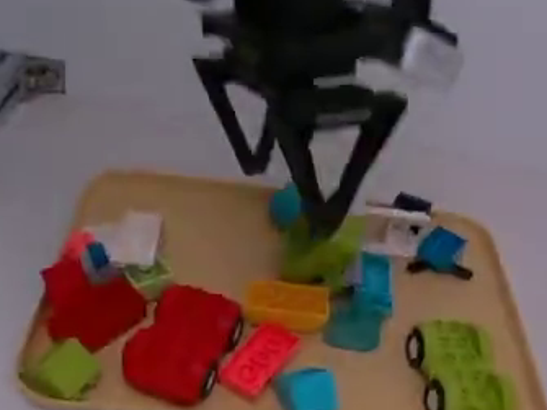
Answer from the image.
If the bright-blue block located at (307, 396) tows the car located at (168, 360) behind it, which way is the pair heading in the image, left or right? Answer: Right
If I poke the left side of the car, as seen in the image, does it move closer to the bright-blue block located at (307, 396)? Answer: Yes
